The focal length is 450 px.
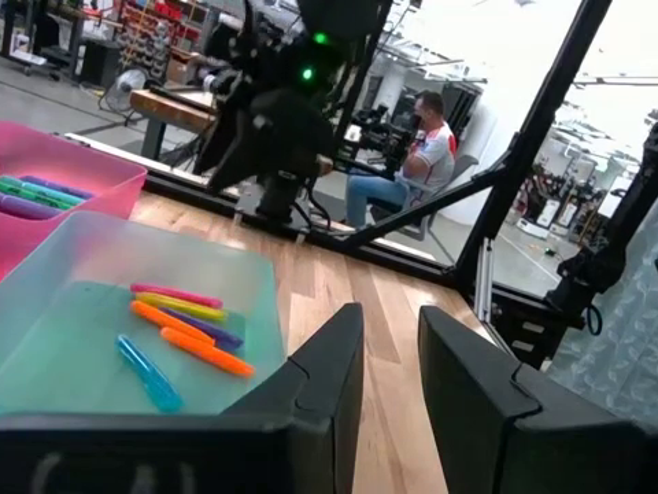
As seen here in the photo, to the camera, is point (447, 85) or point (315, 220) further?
point (447, 85)

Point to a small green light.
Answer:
[320, 37]

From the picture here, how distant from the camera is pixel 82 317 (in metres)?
0.36

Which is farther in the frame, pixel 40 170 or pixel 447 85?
pixel 447 85

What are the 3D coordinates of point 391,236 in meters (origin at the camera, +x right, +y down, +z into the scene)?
(0.127, -0.020, 0.889)

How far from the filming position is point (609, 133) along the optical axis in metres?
3.77

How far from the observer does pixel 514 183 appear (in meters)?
0.73

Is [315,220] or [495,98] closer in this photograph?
[315,220]

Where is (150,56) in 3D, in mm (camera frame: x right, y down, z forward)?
(-1528, -1630, 3913)

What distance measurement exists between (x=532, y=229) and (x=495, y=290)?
3686 millimetres

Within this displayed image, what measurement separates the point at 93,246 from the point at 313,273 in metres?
0.26

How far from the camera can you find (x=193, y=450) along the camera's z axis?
36 millimetres

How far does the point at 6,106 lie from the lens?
9.903 ft

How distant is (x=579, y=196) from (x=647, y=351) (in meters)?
2.13

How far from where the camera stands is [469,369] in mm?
72

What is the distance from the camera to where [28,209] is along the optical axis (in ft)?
1.63

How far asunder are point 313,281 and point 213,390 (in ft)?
0.81

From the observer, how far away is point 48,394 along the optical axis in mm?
285
